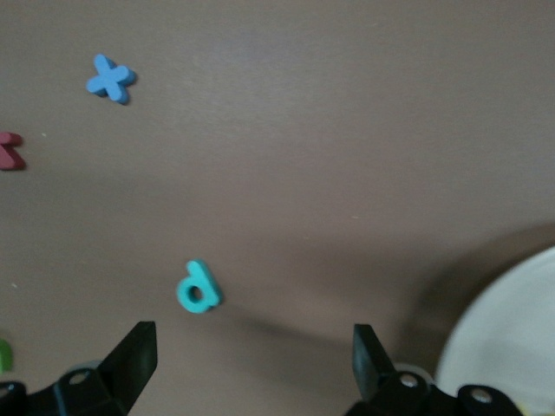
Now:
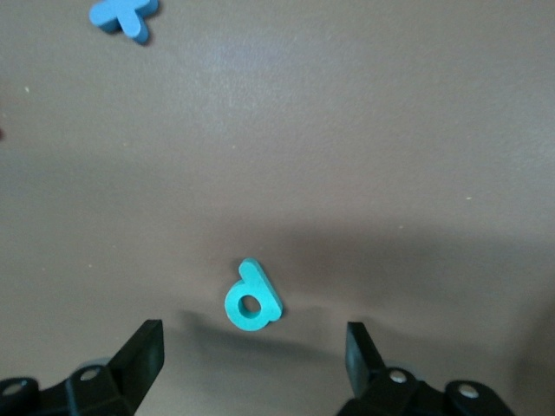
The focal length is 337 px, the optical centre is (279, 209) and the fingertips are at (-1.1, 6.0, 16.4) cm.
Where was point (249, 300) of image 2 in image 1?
[194, 290]
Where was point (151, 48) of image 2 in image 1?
[130, 106]
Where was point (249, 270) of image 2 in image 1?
[195, 268]
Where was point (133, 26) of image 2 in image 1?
[116, 93]
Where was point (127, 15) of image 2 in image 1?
[111, 85]
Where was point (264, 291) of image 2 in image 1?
[207, 284]
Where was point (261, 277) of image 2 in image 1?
[204, 274]
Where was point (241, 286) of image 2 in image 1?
[188, 279]
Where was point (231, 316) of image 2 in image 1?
[181, 300]
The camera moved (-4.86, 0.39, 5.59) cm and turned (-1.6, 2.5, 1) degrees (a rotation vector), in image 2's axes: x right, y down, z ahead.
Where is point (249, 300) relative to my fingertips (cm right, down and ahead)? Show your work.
Match in image 1: (194, 290)
Lens distortion: small
Corrected for the turn = (194, 290) rotated by (1.6, -2.5, -1) degrees = (180, 283)
Disparity in x = 180 − 249 = -69 px
Pixels from centre = 180 − 279 = -99 px
Depth = (focal length × move right − pixels from centre × move ahead) ÷ disparity = (337 × (-4.86) − (-99) × 5.59) ÷ (-69) = (-1637.82 − (-553.41)) ÷ (-69) = -1084.41 ÷ (-69) = 15.7 cm
Right of the camera = (x − centre x) × depth ÷ focal length = (249 − 279) × 15.7 ÷ 337 = -1.4 cm
Down from the camera = (y − centre y) × depth ÷ focal length = (300 − 209) × 15.7 ÷ 337 = 4.2 cm
From the fingertips = (right, down, depth) − fingertips = (-1.4, 4.2, 15.7) − (-1.1, 6.0, 16.4) = (-0.3, -1.8, -0.7) cm
Between the fingers? maybe
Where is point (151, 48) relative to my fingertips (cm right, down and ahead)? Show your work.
Match in image 1: (130, 106)
Lens distortion: small
Corrected for the turn = (130, 106) rotated by (1.6, -2.5, -1) degrees = (109, 96)
Disparity in y = 96 − 48 = 48 px
Pixels from centre = 96 − 209 = -113 px
Depth = (focal length × move down − pixels from centre × move ahead) ÷ disparity = (337 × 0.39 − (-113) × 5.59) ÷ 48 = (131.43 − (-631.67)) ÷ 48 = 763.1 ÷ 48 = 15.9 cm
Right of the camera = (x − centre x) × depth ÷ focal length = (151 − 279) × 15.9 ÷ 337 = -6.0 cm
Down from the camera = (y − centre y) × depth ÷ focal length = (48 − 209) × 15.9 ÷ 337 = -7.6 cm
From the fingertips = (right, down, depth) − fingertips = (-6.0, -7.6, 15.9) − (-1.1, 6.0, 16.4) = (-4.9, -13.6, -0.5) cm
Between the fingers? no
